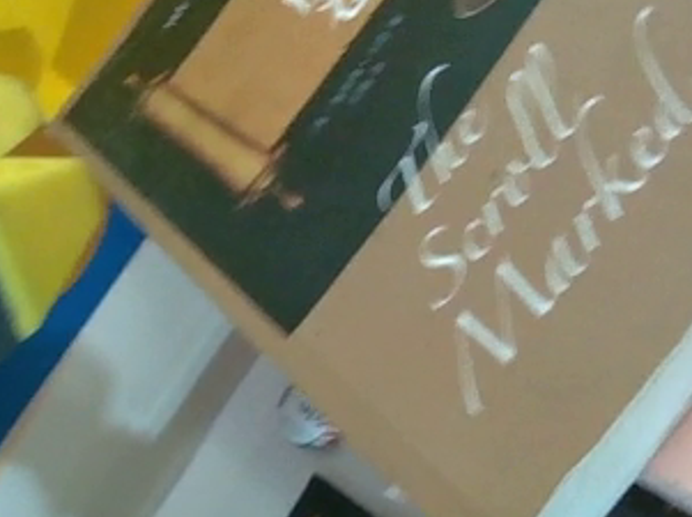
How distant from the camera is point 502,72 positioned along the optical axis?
0.545 ft

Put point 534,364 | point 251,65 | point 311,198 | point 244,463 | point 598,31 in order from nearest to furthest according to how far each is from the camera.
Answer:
point 534,364 → point 598,31 → point 311,198 → point 251,65 → point 244,463

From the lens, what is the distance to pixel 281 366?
0.167 m

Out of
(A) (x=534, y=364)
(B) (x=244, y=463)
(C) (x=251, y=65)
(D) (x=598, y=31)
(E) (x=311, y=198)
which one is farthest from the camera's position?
(B) (x=244, y=463)

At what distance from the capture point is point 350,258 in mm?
170

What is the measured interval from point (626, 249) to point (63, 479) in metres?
0.746

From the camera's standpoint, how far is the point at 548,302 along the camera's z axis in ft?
0.453

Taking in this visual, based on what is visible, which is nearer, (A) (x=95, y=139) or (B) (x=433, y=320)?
(B) (x=433, y=320)

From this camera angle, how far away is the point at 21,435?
75.3 cm

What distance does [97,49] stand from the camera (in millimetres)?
295

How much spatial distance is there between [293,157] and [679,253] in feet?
0.298

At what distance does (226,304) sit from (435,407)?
0.059m

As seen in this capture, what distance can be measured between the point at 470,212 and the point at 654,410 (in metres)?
0.048

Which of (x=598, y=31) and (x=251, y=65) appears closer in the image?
(x=598, y=31)

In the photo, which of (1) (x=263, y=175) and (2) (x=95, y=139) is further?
(2) (x=95, y=139)

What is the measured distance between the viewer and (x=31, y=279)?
7.47 inches

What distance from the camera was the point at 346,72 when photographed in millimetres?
196

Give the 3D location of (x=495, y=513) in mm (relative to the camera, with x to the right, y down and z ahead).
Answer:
(21, 36, 127)

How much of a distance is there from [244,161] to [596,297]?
0.097m

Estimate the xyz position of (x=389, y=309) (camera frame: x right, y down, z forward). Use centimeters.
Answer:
(0.8, 0.9, 15.8)

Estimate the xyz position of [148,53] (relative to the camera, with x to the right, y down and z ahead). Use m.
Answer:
(-0.057, -0.059, 0.260)

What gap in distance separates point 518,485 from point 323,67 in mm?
110

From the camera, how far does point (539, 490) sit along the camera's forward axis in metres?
0.124
